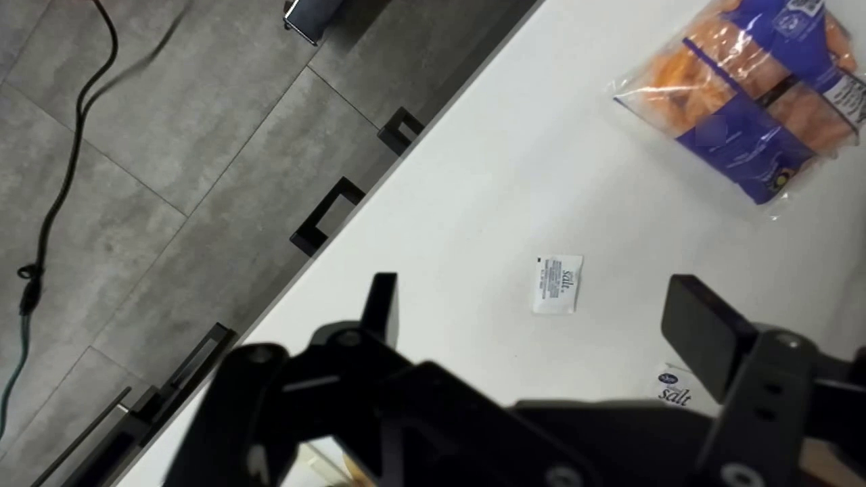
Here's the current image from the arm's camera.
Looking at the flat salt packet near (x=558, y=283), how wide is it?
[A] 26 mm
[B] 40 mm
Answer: [A] 26 mm
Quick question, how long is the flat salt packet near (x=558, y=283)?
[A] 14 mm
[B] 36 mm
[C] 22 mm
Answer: [B] 36 mm
